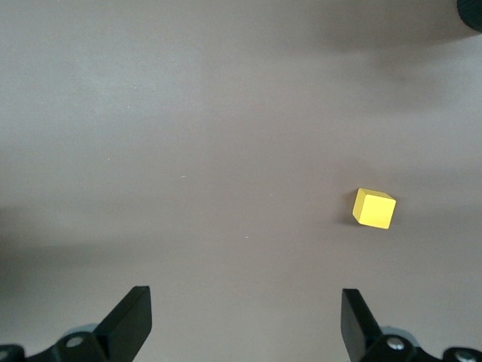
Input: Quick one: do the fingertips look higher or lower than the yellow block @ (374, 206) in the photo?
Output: lower
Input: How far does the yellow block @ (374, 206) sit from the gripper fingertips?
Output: 389 millimetres
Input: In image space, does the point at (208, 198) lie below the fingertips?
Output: no
